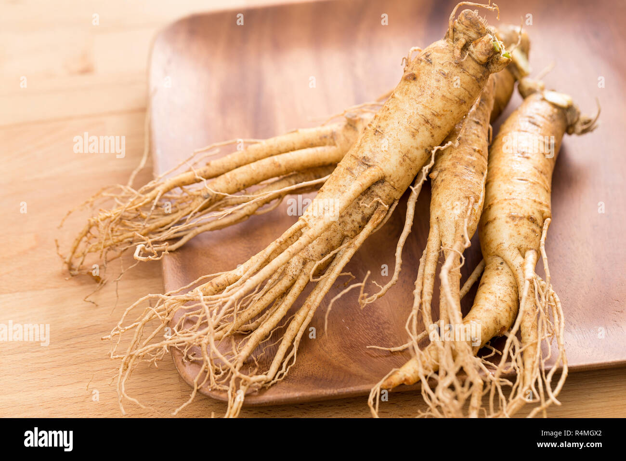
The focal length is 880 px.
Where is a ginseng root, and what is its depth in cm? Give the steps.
Location: (321, 231)
Edge pixels: (121, 404), (493, 8)
Size in pixels = √((493 − 121)² + (404 − 8)²) = 543 px
True size ≈ 25.0 cm
Distance = focal length × true size / size in pixels = 880 × 25.0 / 543 = 40.5 cm
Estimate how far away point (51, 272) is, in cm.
44.8
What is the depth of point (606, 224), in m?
0.447
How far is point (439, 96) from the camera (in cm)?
41.0
